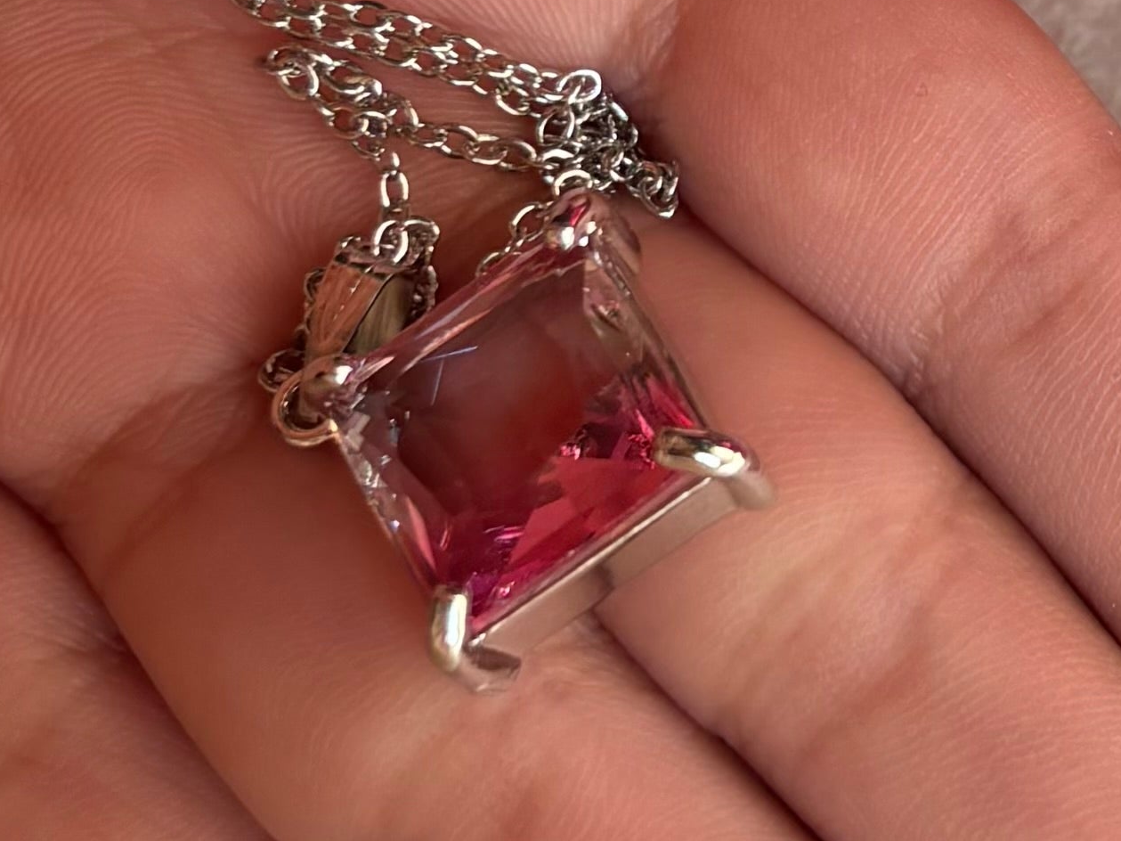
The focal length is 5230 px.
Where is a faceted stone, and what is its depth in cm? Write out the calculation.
Pixel: (523, 422)
Edge pixels: (442, 600), (609, 208)
Apparent size = sqrt((609 - 442)**2 + (600 - 208)**2) = 426 px
Actual size ~ 2.6 cm
Depth = focal length * actual size / apparent size = 5230 * 2.6 / 426 = 31.9 cm
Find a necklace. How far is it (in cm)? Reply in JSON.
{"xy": [467, 366], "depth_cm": 31.6}
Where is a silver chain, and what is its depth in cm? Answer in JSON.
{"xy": [335, 41], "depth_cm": 33.3}
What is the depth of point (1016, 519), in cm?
32.3
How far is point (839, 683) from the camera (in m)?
0.315
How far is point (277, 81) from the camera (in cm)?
33.4
